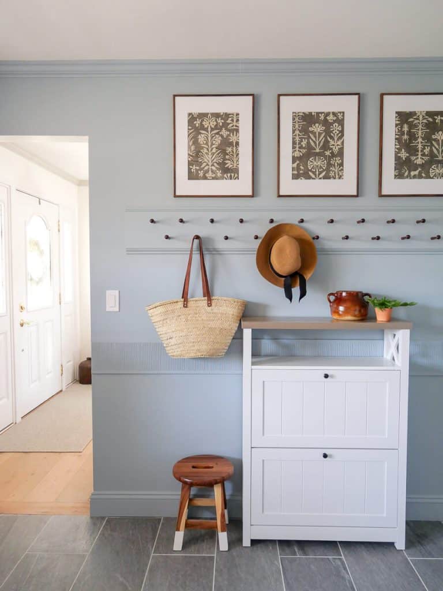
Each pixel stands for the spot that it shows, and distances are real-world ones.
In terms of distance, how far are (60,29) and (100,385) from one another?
177cm

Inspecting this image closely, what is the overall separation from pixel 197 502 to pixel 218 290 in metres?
1.09

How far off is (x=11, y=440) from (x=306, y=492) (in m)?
2.41

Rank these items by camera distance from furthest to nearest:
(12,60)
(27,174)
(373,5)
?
(27,174), (12,60), (373,5)

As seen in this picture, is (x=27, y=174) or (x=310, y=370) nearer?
(x=310, y=370)

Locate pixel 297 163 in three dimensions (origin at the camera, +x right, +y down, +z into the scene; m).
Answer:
(0.40, -0.70, 2.11)

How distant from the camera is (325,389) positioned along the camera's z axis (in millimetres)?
1910

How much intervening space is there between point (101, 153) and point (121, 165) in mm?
127

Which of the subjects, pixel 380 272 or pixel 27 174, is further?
pixel 27 174

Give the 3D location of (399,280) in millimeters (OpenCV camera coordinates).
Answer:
(957, -82, 2143)

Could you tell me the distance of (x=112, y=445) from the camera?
7.22ft

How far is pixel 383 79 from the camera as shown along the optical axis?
2094 millimetres

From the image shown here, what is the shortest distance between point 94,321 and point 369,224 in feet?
5.17

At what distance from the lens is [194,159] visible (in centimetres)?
213

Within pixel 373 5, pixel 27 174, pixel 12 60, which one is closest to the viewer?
pixel 373 5

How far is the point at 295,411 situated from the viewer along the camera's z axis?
1920mm

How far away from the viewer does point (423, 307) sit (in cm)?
216

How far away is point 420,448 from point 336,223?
1307mm

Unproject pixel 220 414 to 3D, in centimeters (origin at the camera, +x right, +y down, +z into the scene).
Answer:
(-1, 65, 219)

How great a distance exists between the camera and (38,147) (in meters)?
3.53

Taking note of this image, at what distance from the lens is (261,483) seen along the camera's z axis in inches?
75.9

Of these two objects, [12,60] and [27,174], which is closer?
[12,60]

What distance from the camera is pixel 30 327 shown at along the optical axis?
3771 mm
